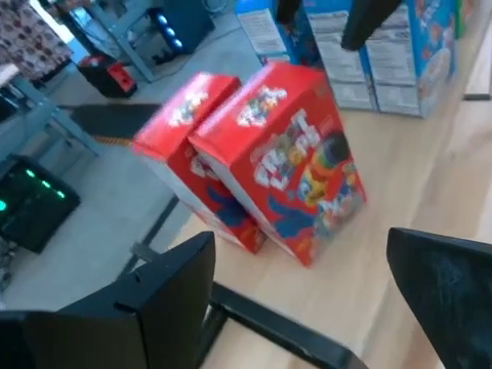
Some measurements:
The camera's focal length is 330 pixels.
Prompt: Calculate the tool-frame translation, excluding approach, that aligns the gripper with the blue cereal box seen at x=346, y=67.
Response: Right by 56 mm; up by 56 mm.

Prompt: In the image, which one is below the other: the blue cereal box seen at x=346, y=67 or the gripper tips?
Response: The gripper tips.

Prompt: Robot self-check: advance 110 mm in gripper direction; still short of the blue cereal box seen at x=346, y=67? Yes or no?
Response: Yes.

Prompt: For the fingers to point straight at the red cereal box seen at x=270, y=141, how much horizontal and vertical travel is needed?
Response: Left by 10 mm; up by 19 mm.

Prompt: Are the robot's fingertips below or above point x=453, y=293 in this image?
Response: Above.

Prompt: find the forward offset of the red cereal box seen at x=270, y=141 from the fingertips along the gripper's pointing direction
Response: Around 72 mm.

